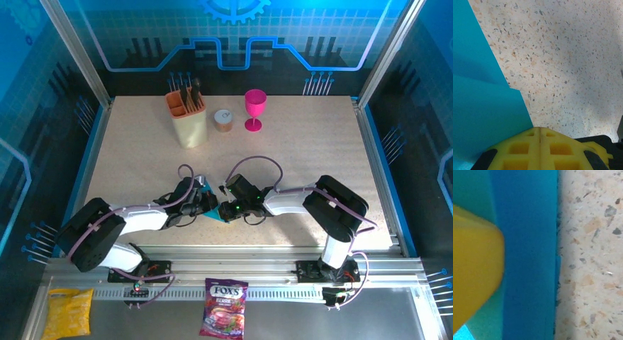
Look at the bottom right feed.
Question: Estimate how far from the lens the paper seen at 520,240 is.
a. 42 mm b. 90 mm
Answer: b

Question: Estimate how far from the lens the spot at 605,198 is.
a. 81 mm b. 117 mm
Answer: a

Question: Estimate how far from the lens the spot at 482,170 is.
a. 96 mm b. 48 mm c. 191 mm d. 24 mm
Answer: a

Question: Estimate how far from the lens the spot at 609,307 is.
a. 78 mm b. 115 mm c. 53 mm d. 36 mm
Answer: a

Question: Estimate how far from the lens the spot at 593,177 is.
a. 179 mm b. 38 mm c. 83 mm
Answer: c

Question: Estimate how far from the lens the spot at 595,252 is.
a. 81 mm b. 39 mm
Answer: a

